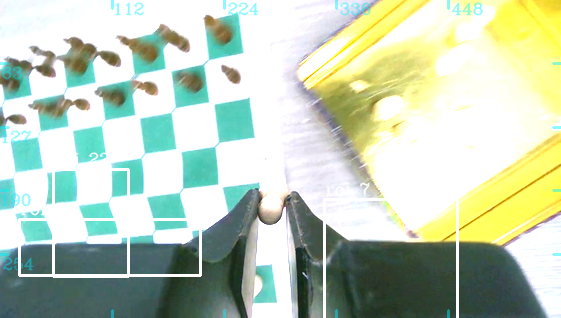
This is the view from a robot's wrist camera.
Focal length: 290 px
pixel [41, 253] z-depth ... 0.03m.
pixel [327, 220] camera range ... 0.24m.
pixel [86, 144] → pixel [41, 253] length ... 0.29m.
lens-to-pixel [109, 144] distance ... 0.27m.
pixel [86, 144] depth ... 0.27m.
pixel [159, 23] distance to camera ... 0.22m.
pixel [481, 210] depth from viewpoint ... 0.22m.
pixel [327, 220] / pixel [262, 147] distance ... 0.08m.
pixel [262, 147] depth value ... 0.25m.
